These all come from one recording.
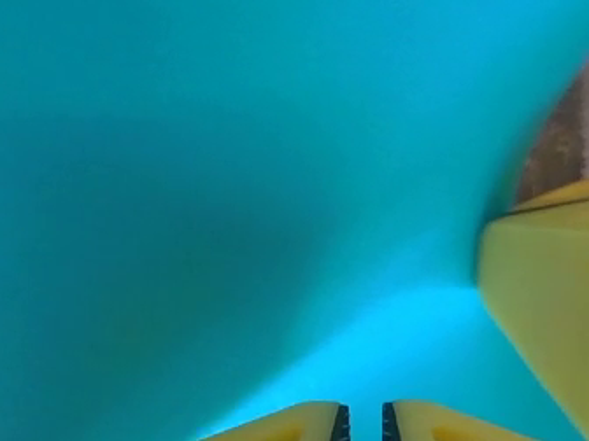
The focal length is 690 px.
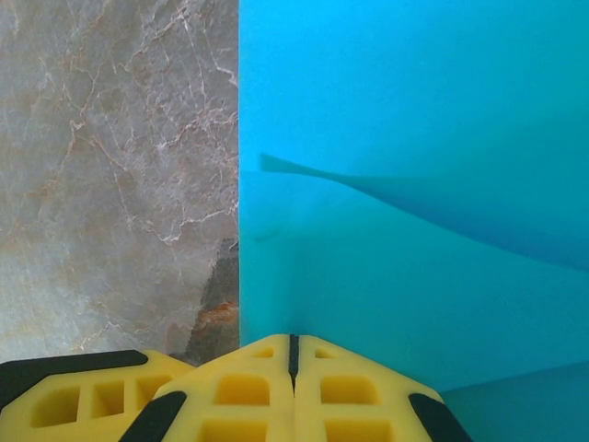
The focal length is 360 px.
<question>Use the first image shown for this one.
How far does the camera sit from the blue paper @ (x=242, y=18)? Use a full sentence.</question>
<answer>The blue paper @ (x=242, y=18) appears at a camera distance of 3.4 inches.</answer>
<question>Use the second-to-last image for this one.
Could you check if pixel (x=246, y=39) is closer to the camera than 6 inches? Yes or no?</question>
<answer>yes</answer>
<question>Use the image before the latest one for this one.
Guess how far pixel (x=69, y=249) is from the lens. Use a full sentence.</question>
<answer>The camera depth at pixel (x=69, y=249) is 3.4 inches.</answer>
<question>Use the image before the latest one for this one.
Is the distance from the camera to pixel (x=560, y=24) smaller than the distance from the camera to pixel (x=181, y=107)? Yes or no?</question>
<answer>no</answer>
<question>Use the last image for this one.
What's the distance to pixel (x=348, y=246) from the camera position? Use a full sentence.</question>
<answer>The photo places pixel (x=348, y=246) at a depth of 3.0 inches.</answer>
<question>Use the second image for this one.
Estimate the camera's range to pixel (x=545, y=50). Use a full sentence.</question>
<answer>Pixel (x=545, y=50) sits 2.0 inches from the camera.</answer>
